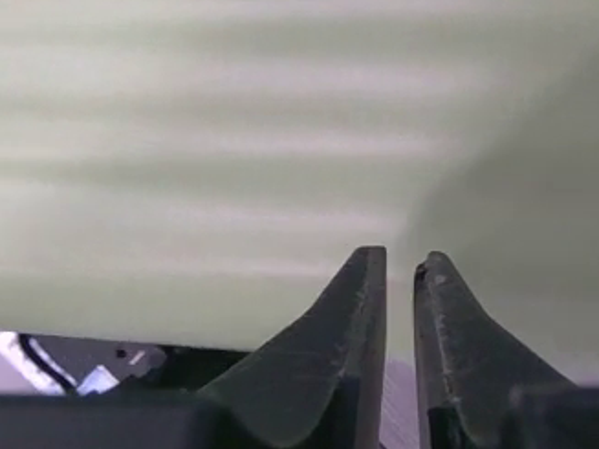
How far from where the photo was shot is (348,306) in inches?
4.43

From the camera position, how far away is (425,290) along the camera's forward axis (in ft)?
0.411

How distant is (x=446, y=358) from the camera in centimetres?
9.3

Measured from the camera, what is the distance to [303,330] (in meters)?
0.100

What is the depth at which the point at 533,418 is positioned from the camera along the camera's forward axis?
0.120ft

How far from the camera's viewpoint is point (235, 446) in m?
0.044
